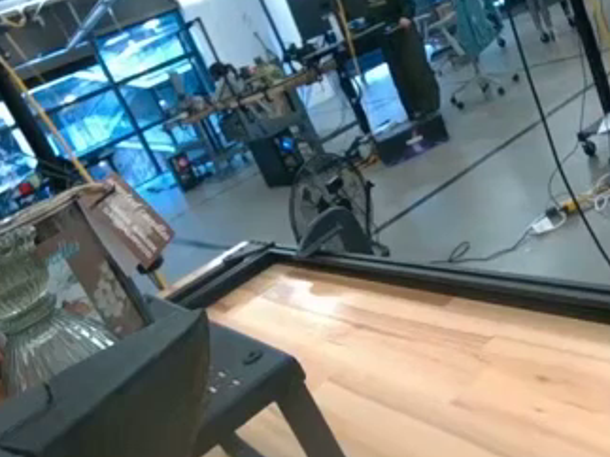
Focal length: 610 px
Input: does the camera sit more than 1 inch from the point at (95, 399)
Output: yes
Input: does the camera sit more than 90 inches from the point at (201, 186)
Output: yes
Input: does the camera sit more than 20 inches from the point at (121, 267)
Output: no
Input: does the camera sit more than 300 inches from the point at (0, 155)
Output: no
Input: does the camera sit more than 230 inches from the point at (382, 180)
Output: no
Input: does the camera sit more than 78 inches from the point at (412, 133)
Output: yes
